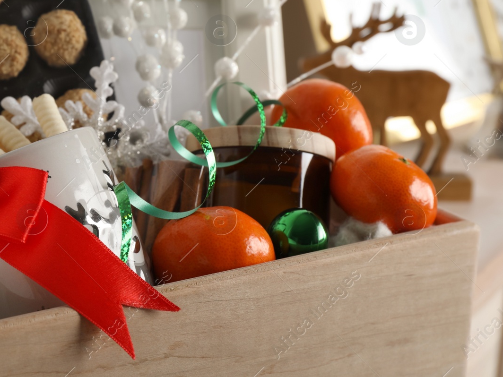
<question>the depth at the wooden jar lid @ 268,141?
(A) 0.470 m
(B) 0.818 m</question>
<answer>(A)</answer>
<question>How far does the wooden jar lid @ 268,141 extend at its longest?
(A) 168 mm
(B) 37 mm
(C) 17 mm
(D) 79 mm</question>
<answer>(D)</answer>
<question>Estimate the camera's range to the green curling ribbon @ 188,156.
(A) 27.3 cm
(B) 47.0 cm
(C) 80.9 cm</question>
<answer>(B)</answer>
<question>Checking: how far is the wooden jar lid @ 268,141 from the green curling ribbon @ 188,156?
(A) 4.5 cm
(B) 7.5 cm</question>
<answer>(A)</answer>
